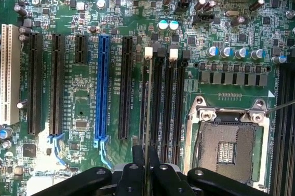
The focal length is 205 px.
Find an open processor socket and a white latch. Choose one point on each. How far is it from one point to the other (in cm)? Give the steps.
Open processor socket: pixel (227, 147), depth ≈ 18.6 cm
White latch: pixel (148, 52), depth ≈ 16.8 cm
Gap across the image ≈ 11.2 cm
Depth gap = 18.6 − 16.8 = 1.8 cm
Distance = √(gap across the image² + depth gap²) = √(11.2² + 1.8²) = 11.3 cm
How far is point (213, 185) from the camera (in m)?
0.093
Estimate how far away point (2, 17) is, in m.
0.183
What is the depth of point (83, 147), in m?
0.189
